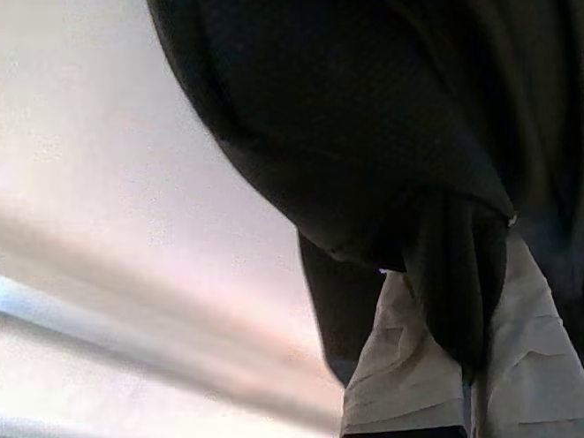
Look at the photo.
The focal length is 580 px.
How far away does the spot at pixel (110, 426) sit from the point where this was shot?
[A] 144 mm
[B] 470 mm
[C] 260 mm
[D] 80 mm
[C]
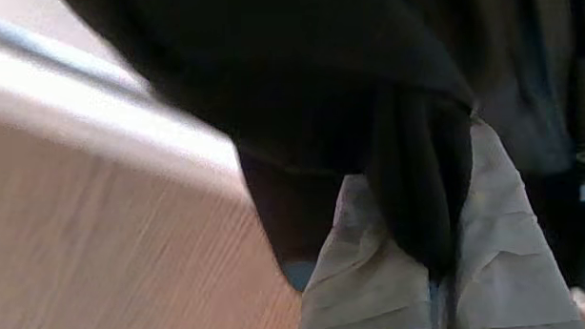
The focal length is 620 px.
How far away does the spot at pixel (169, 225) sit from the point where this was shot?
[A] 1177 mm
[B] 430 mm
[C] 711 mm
[B]
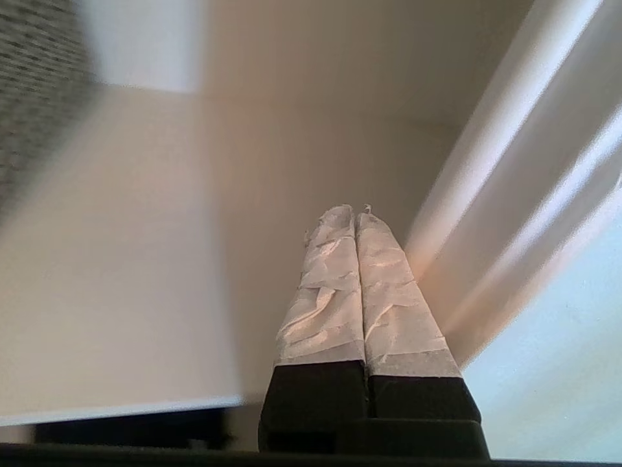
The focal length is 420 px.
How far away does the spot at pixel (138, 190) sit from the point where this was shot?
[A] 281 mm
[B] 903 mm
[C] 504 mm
[C]
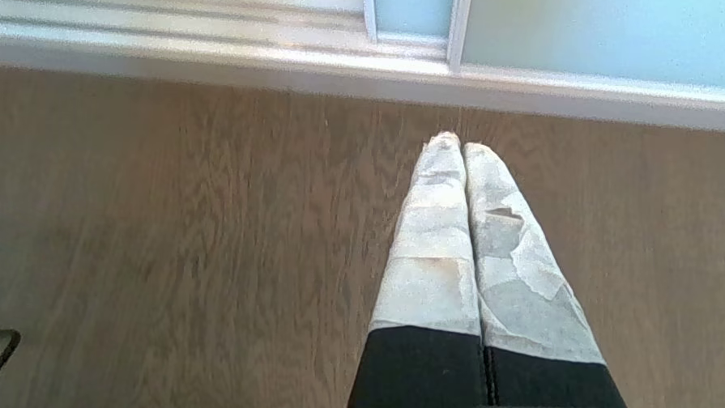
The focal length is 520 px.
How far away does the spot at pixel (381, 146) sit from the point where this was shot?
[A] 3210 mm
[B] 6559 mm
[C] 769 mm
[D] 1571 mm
[C]
